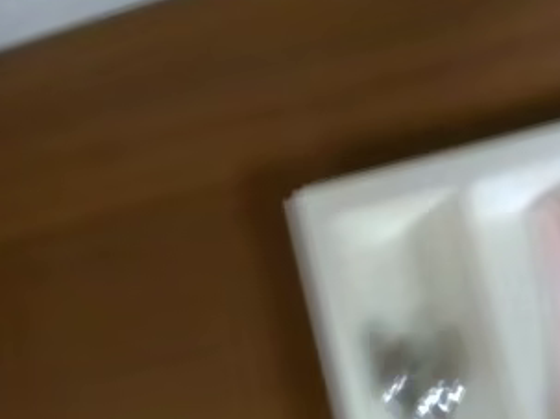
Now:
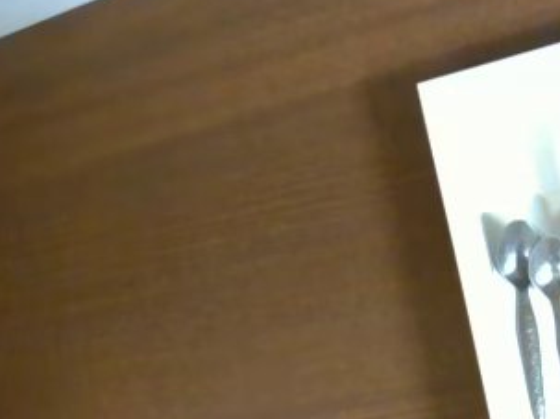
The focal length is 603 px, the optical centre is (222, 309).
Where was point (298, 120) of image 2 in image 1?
[174, 222]
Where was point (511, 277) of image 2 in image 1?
[398, 399]
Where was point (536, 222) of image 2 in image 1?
[422, 339]
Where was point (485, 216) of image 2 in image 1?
[368, 328]
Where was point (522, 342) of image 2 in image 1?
out of view
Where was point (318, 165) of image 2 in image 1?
[197, 271]
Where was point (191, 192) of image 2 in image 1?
[60, 298]
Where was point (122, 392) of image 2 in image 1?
out of view
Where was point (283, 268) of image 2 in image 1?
[162, 385]
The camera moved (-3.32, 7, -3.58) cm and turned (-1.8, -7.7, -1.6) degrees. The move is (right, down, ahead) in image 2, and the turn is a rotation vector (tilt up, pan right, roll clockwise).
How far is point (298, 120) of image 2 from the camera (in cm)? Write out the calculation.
Match in image 1: (174, 222)
Lens distortion: small
Without the rotation = (174, 222) rotated by (1.8, 7.7, 1.6) degrees = (258, 202)
Parallax in y = 202 - 120 = 82 px
Pixels from centre = 202 - 309 = -107 px
Depth = (focal length · move down - pixels from centre · move ahead) / parallax = (603 · 7 - (-107) · (-3.58)) / 82 = (4221 - 383.06) / 82 = 3837.94 / 82 = 46.8 cm
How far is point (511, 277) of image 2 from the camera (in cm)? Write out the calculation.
Match in image 1: (398, 399)
Lens distortion: small
Without the rotation = (398, 399) rotated by (1.8, 7.7, 1.6) degrees = (487, 390)
Parallax in y = 390 - 277 = 113 px
Pixels from centre = 390 - 309 = 81 px
Depth = (focal length · move down - pixels from centre · move ahead) / parallax = (603 · 7 - 81 · (-3.58)) / 113 = (4221 - (-289.98)) / 113 = 4510.98 / 113 = 39.9 cm
